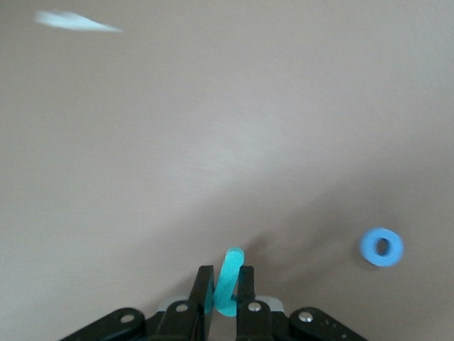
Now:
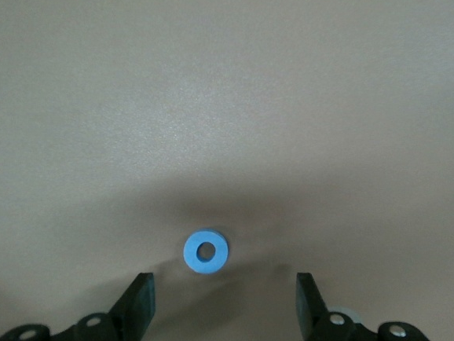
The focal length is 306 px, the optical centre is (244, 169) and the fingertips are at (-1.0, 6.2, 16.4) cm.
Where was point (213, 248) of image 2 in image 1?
[387, 243]
